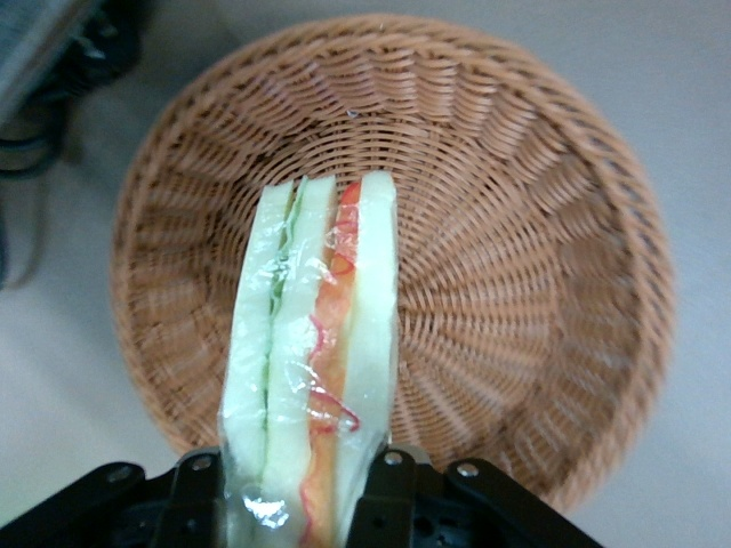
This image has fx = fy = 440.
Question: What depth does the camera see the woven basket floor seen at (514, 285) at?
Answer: 24.9 cm

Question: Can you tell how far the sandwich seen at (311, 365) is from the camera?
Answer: 12.0 cm

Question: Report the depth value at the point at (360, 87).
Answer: 22.3 cm

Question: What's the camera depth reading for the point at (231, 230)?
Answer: 27.6 cm

